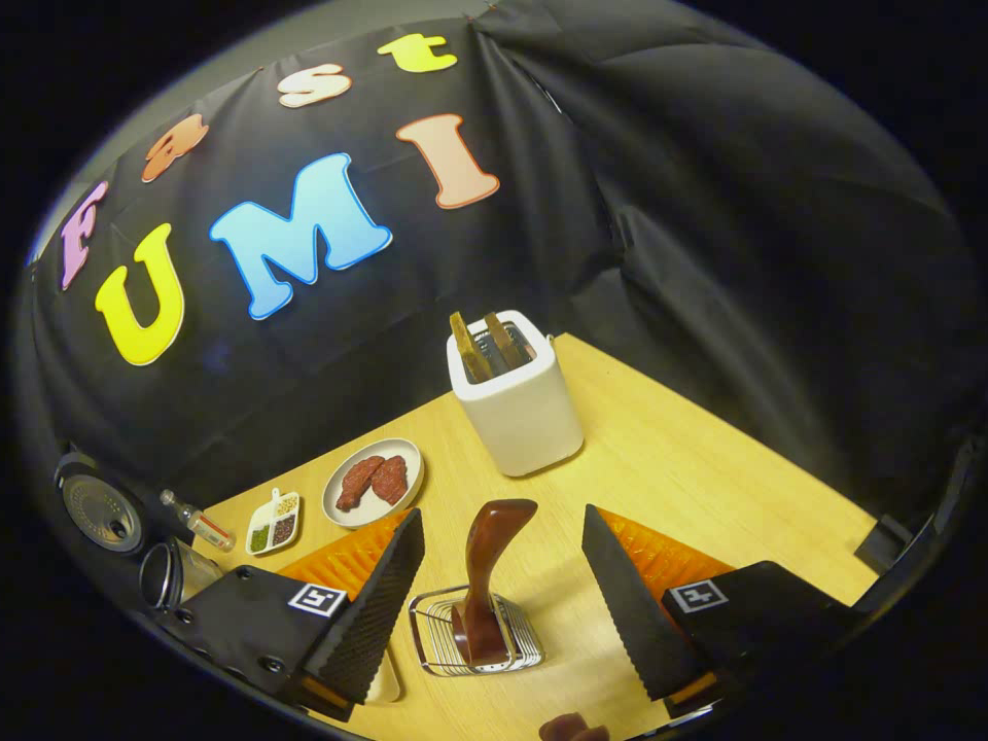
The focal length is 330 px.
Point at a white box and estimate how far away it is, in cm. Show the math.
Pixel: (517, 396)
Edge pixels: (468, 416), (562, 372)
Apparent span = √((562 - 468)² + (416 - 372)²) = 104 px
Actual span ≈ 11.2 cm
Depth = focal length × actual span / apparent span = 330 × 11.2 / 104 = 35.5 cm
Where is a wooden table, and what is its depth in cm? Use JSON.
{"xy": [714, 484], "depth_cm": 28.1}
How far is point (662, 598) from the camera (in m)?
0.066
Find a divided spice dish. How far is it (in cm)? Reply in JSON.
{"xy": [275, 522], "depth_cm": 46.4}
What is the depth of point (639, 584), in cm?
7.3
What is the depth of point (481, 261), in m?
0.736
